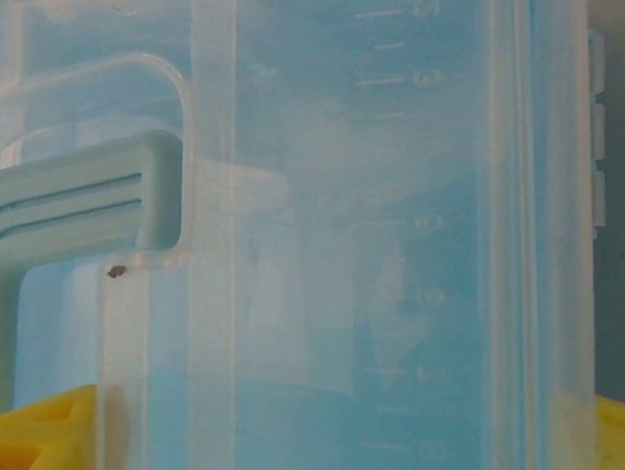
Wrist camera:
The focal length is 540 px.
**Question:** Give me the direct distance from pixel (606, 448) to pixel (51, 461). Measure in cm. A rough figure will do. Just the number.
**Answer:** 7

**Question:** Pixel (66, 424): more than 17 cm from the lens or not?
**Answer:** No.

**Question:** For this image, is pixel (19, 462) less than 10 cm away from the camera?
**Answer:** Yes.

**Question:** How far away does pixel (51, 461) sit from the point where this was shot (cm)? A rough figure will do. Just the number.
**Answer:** 7

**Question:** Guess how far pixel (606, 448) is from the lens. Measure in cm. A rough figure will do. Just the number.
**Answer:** 7

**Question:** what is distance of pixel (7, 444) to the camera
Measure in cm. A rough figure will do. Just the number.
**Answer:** 7

